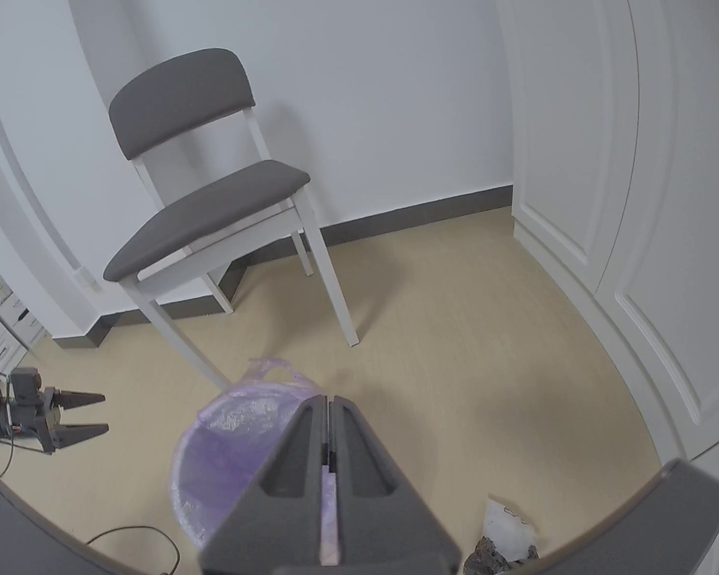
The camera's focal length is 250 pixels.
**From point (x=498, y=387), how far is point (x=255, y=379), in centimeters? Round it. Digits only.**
47

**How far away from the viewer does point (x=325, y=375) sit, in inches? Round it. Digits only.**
23

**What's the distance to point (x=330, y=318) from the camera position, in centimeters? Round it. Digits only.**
73

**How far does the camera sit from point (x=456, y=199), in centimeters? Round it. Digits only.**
93

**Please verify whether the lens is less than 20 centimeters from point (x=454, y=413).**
no

